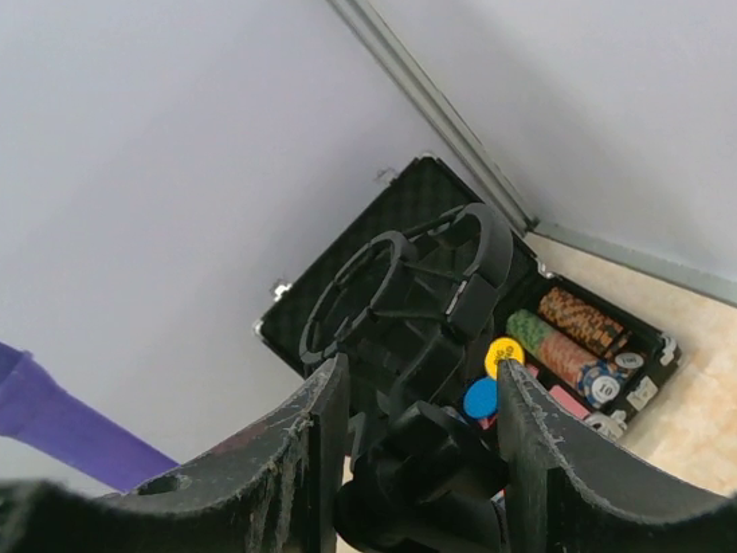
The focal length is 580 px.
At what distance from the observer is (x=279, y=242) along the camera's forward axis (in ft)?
2.49

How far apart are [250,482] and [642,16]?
420 mm

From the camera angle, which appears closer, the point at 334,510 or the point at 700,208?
the point at 334,510

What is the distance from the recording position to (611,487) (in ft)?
0.22

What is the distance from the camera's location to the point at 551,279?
0.68 meters

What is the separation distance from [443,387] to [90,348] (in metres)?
0.66

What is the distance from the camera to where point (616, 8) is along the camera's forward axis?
0.39 metres

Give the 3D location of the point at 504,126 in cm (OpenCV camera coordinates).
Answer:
(16.6, -18.3, 69.7)

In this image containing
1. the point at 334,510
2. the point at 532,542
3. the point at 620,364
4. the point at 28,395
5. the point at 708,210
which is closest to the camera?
the point at 532,542

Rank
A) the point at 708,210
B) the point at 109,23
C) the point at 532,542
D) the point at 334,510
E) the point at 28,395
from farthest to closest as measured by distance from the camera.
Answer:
1. the point at 109,23
2. the point at 708,210
3. the point at 28,395
4. the point at 334,510
5. the point at 532,542

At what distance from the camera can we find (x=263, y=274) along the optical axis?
0.76 metres

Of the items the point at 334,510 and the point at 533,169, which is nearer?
the point at 334,510

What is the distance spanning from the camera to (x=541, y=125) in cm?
62.1

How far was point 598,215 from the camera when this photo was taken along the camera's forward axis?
2.282 feet

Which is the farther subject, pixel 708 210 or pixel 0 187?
pixel 0 187

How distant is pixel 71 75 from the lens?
2.084 feet

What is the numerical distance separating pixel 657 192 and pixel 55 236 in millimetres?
635

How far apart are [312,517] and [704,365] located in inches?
21.03

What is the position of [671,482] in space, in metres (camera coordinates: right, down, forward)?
(0.038, 0.026, 0.068)

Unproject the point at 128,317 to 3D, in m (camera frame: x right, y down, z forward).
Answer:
(-0.279, 0.049, 0.720)

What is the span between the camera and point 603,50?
0.44 m

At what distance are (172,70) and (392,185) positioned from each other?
269 millimetres

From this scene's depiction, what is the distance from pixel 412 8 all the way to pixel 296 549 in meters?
0.64
